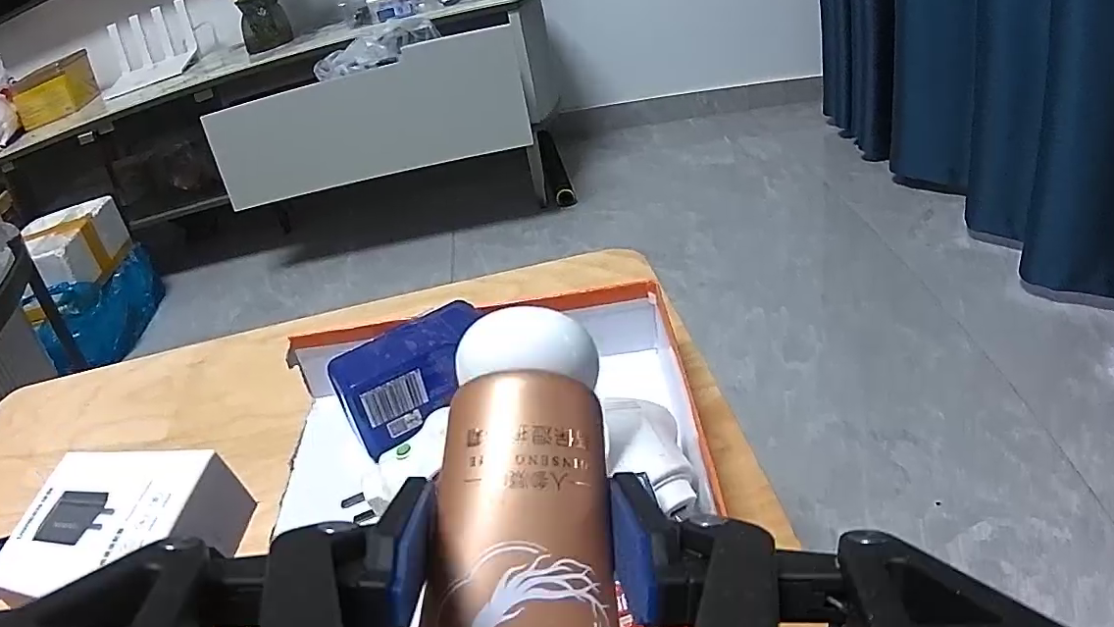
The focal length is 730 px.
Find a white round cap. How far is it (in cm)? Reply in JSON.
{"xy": [528, 344], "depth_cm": 14.3}
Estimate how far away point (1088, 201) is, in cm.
84.0
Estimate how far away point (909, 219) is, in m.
1.228
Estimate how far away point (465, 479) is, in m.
0.125
